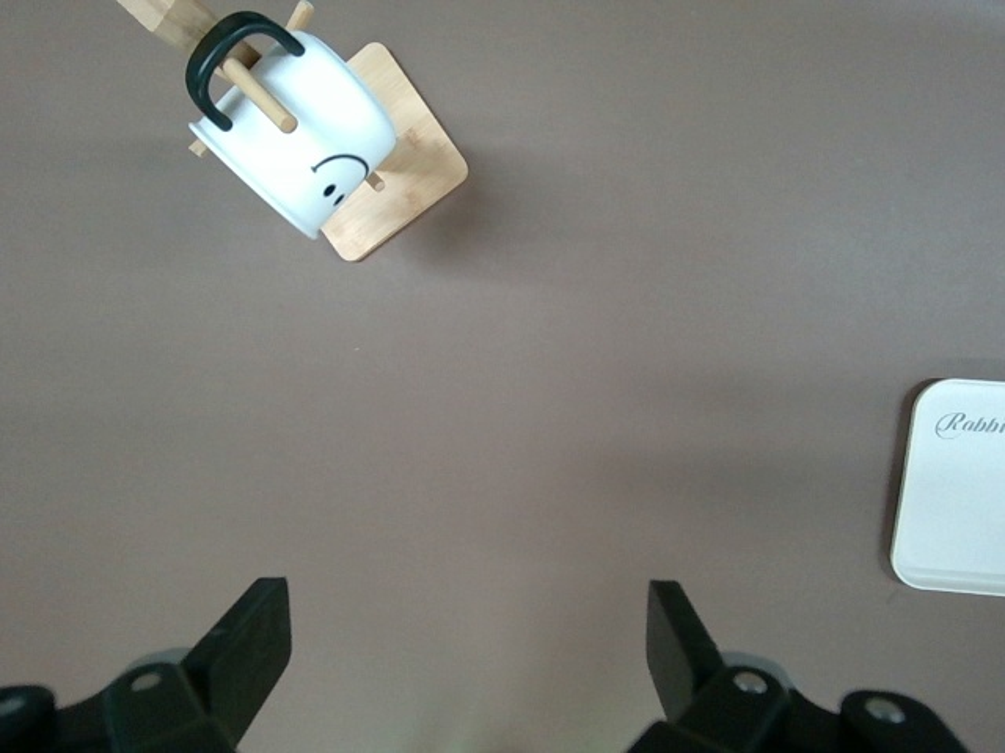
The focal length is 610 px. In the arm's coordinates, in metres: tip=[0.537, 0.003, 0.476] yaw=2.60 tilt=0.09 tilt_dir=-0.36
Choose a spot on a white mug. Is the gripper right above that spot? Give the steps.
White mug: pixel (305, 171)
Where the gripper would land: (537, 394)
Error right in the picture ≈ -0.116 m
Error up in the picture ≈ 0.164 m
Picture right, in the arm's axes = (cos(yaw), sin(yaw)) = (cos(2.60), sin(2.60)) = (-0.857, 0.516)
Picture up, in the arm's axes = (-sin(yaw), cos(yaw)) = (-0.516, -0.857)
Move = error right × picture right + error up × picture up = -0.116 × (-0.857, 0.516) + 0.164 × (-0.516, -0.857) = (0.015, -0.200) m
New position = tip + move = (0.537, 0.003) + (0.015, -0.200) = (0.552, -0.197) m
Length of the move = √(0.015² + (-0.200)²) = 0.201 m
Lined up (within 0.02 m)? 0.201 ≥ 0.02, so no
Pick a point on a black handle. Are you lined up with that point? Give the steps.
Black handle: pixel (242, 24)
Where the gripper would land: (537, 394)
Error right in the picture ≈ -0.133 m
Error up in the picture ≈ 0.231 m
Picture right, in the arm's axes = (cos(yaw), sin(yaw)) = (cos(2.60), sin(2.60)) = (-0.857, 0.516)
Picture up, in the arm's axes = (-sin(yaw), cos(yaw)) = (-0.516, -0.857)
Move = error right × picture right + error up × picture up = -0.133 × (-0.857, 0.516) + 0.231 × (-0.516, -0.857) = (-0.005, -0.267) m
New position = tip + move = (0.537, 0.003) + (-0.005, -0.267) = (0.532, -0.264) m
Length of the move = √((-0.005)² + (-0.267)²) = 0.267 m
Lined up (within 0.02 m)? 0.267 ≥ 0.02, so no
